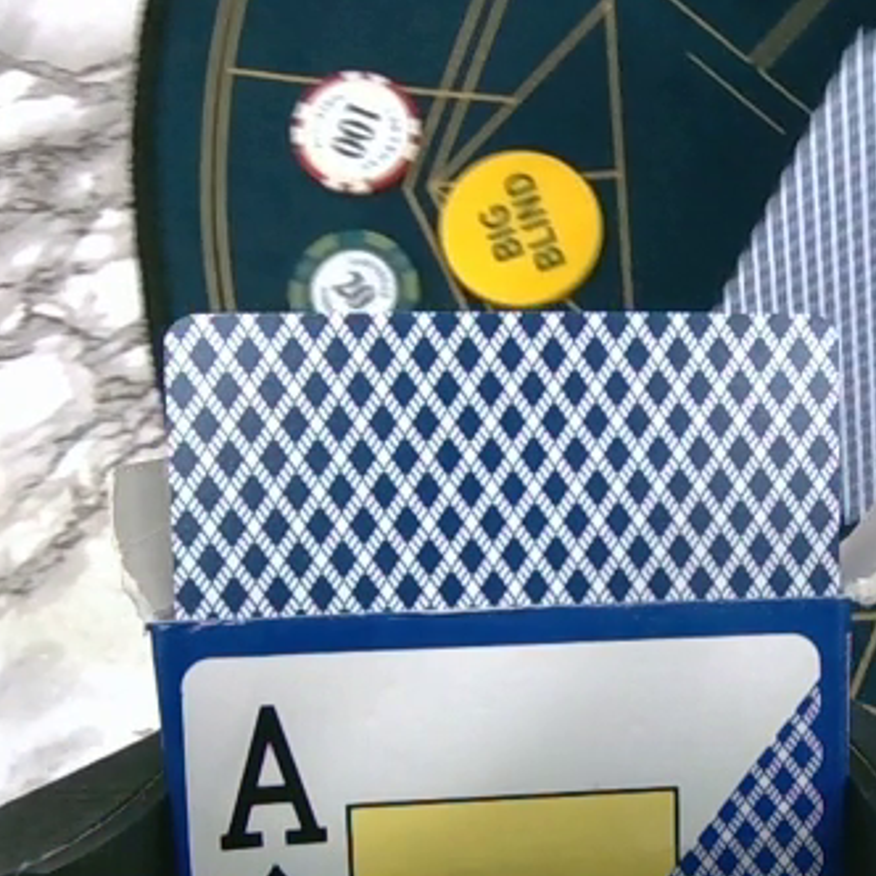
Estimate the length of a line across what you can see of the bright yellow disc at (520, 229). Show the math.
True size ≈ 5.1 cm
Endpoints: (441, 229), (602, 229)
Size in the image = 602 - 441 = 161 px
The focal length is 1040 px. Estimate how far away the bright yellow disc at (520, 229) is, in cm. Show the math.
Distance from the camera = focal length · true size / size in the image = 1040 · 5.1 / 161 = 32.9 cm
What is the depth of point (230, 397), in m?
0.09
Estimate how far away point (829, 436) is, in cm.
9.8
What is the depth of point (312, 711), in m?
0.09
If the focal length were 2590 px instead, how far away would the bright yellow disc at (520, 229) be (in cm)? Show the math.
Distance from the camera = focal length · true size / size in the image = 2590 · 5.1 / 161 = 82.0 cm
